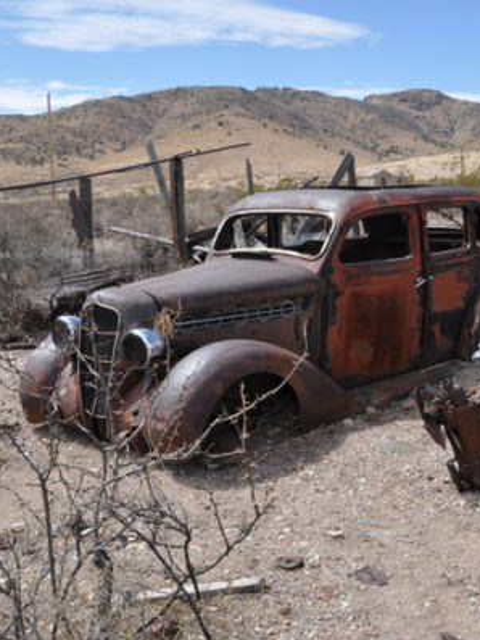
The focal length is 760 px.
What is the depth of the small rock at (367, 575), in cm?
345.1
